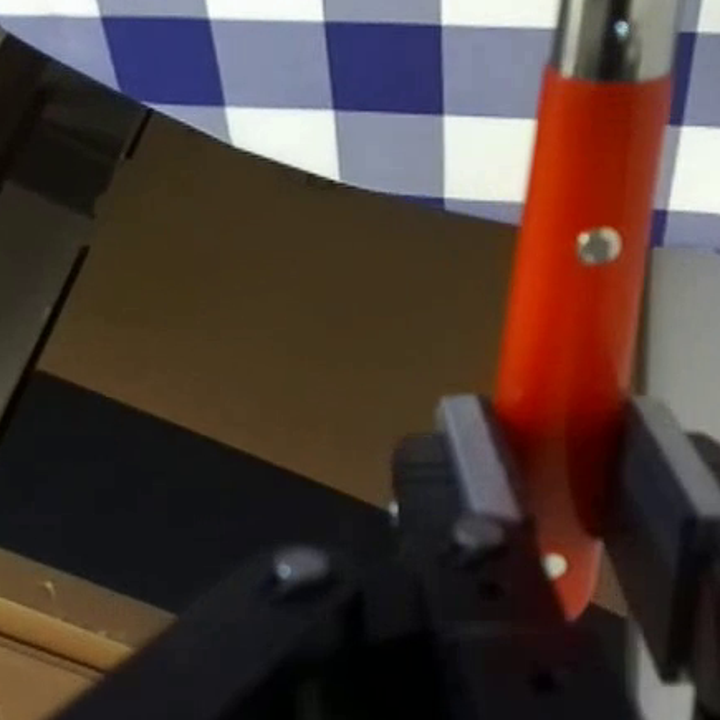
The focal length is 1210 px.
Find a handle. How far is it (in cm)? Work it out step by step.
Position in the image: (571, 315)
Opposite edges: (504, 331), (634, 349)
Size in pixels = √((634 - 504)² + (349 - 331)²) = 131 px
Physical size ≈ 1.6 cm
Depth = focal length · physical size / size in pixels = 1210 · 1.6 / 131 = 14.8 cm
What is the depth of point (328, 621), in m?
0.11
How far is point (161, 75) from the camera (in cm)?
48.4
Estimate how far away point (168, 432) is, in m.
0.93
